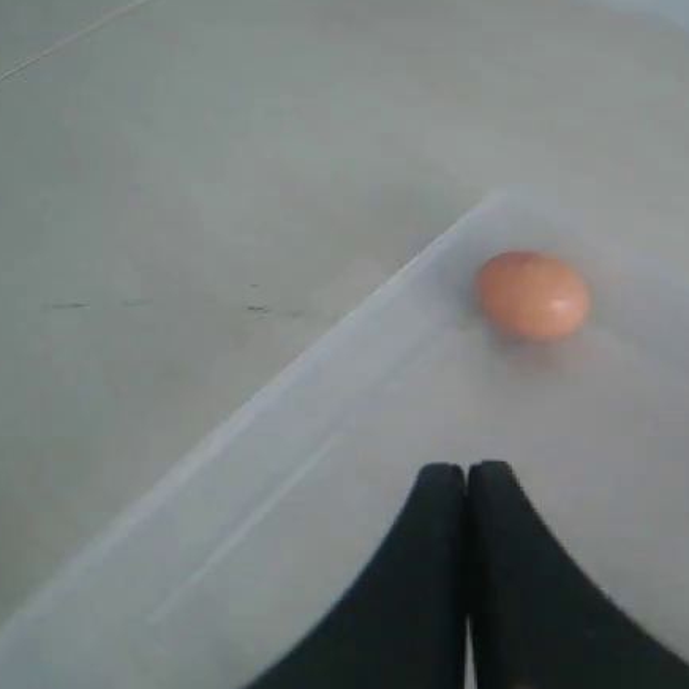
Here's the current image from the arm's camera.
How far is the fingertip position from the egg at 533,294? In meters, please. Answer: 0.245 meters
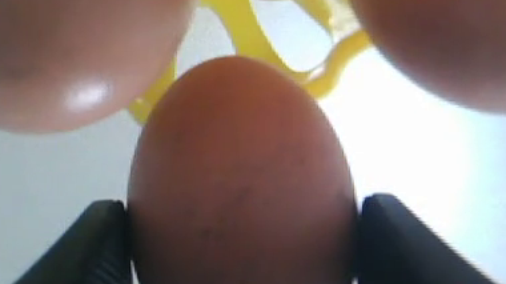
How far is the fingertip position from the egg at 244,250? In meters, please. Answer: 0.021 meters
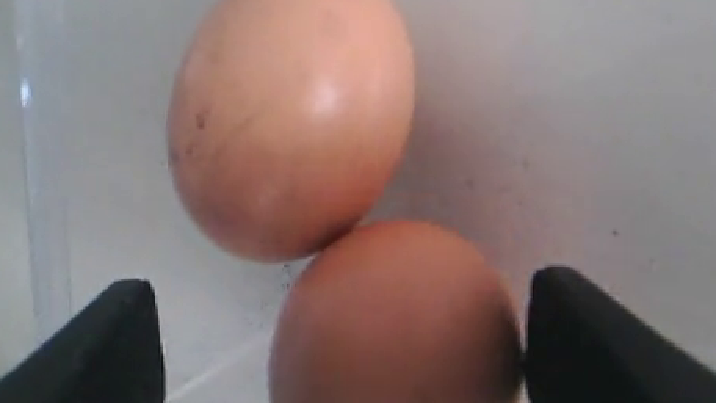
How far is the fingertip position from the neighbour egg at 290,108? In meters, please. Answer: 0.036 meters
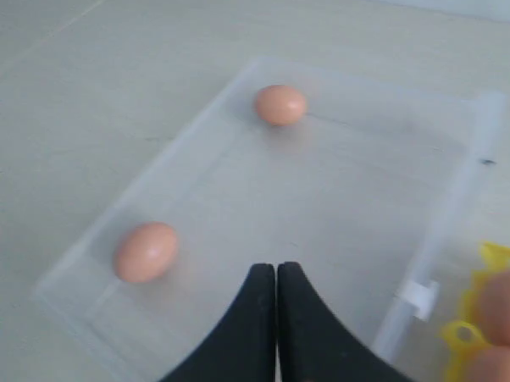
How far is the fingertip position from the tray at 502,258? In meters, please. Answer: 0.242 meters
